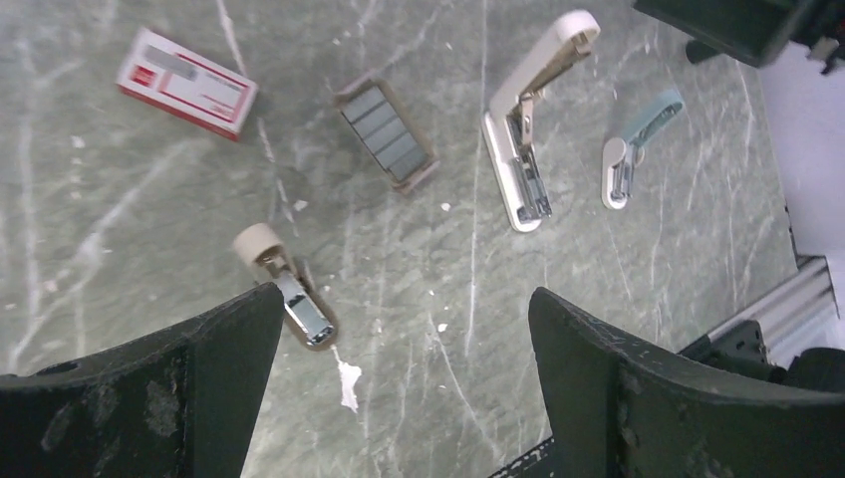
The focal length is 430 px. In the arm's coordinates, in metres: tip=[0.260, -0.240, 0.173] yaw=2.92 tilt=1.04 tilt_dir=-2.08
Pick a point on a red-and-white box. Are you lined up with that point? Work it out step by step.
Red-and-white box: pixel (168, 77)
Going straight down, the gripper lands at: (310, 283)
Error right in the picture ≈ -0.090 m
Error up in the picture ≈ 0.120 m
Picture right, in the arm's axes = (cos(yaw), sin(yaw)) = (cos(2.92), sin(2.92)) = (-0.976, 0.220)
Picture up, in the arm's axes = (-sin(yaw), cos(yaw)) = (-0.220, -0.976)
Move = error right * picture right + error up * picture up = -0.090 * (-0.976, 0.220) + 0.120 * (-0.220, -0.976) = (0.061, -0.137) m
Target = tip + move = (0.260, -0.240) + (0.061, -0.137) = (0.321, -0.377) m
Length of the move = sqrt(0.061^2 + (-0.137)^2) = 0.150 m
Lined up (within 0.02 m)? 0.150 >= 0.02, so no
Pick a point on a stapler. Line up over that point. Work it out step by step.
Stapler: pixel (623, 153)
Going straight down, the gripper lands at: (310, 283)
Error right in the picture ≈ 0.274 m
Error up in the picture ≈ 0.120 m
Picture right, in the arm's axes = (cos(yaw), sin(yaw)) = (cos(2.92), sin(2.92)) = (-0.976, 0.220)
Picture up, in the arm's axes = (-sin(yaw), cos(yaw)) = (-0.220, -0.976)
Move = error right * picture right + error up * picture up = 0.274 * (-0.976, 0.220) + 0.120 * (-0.220, -0.976) = (-0.294, -0.057) m
Target = tip + move = (0.260, -0.240) + (-0.294, -0.057) = (-0.034, -0.297) m
Length of the move = sqrt((-0.294)^2 + (-0.057)^2) = 0.299 m
Lined up to begin with (within 0.02 m)? 0.299 >= 0.02, so no
